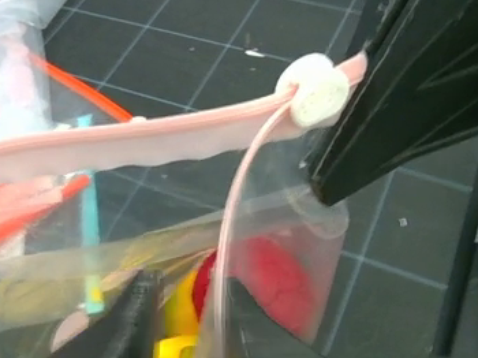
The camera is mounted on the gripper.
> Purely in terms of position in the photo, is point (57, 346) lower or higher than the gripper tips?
lower
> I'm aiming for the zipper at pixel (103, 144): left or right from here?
left
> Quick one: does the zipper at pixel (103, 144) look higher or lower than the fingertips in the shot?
higher
